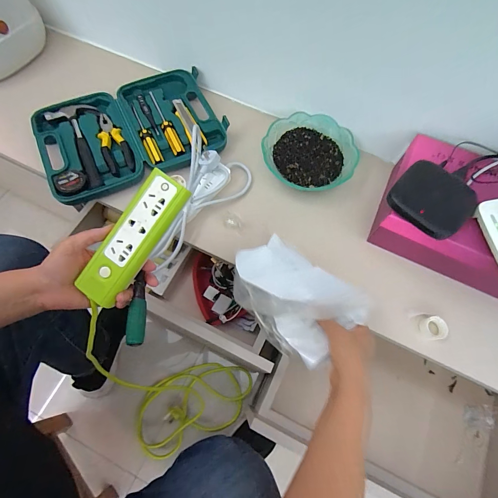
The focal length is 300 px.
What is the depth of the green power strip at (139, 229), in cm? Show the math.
Edge pixels: (173, 180), (90, 301)
True size ~ 18.1 cm
Size in the image = sqrt((173 - 90)**2 + (301 - 180)**2) = 147 px
Distance = focal length * true size / size in the image = 300 * 18.1 / 147 = 36.9 cm
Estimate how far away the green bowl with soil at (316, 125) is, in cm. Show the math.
Edge pixels: (261, 151), (358, 151)
True size ~ 19.1 cm
Size in the image = 358 - 261 = 97 px
Distance = focal length * true size / size in the image = 300 * 19.1 / 97 = 59.1 cm
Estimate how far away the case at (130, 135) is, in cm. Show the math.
Edge pixels: (46, 179), (228, 119)
True size ~ 38.7 cm
Size in the image = sqrt((228 - 46)**2 + (179 - 119)**2) = 192 px
Distance = focal length * true size / size in the image = 300 * 38.7 / 192 = 60.5 cm
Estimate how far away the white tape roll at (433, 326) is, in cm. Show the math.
Edge pixels: (418, 327), (448, 327)
True size ~ 4.8 cm
Size in the image = 448 - 418 = 30 px
Distance = focal length * true size / size in the image = 300 * 4.8 / 30 = 48.0 cm
